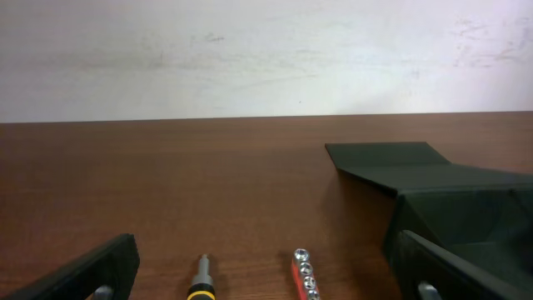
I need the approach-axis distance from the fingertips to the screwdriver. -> About 9.9 cm along the axis.
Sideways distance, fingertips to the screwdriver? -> Just about 6.0 cm to the left.
